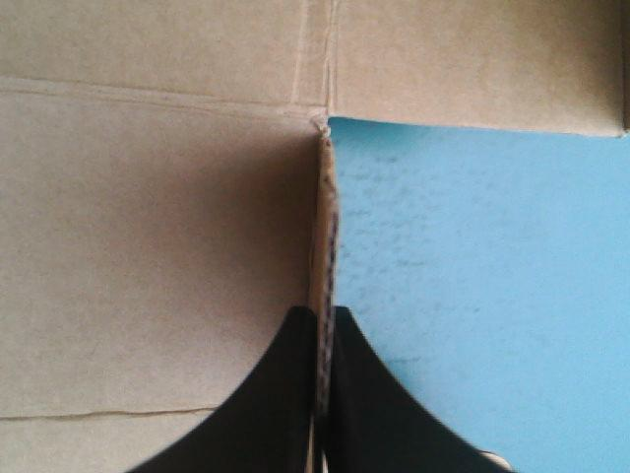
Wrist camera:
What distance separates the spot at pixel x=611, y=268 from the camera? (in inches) 11.0
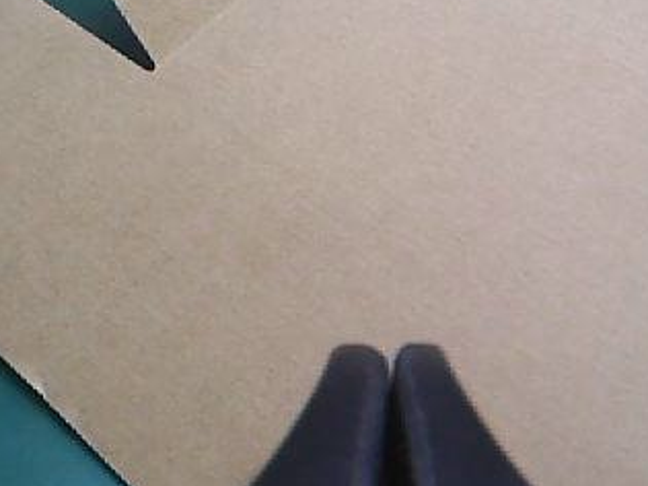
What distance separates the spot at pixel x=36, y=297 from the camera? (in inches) 12.8
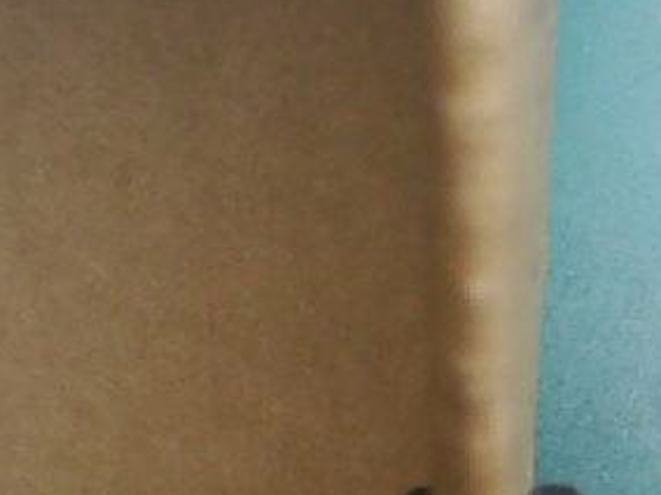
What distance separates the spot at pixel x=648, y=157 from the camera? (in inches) 17.4
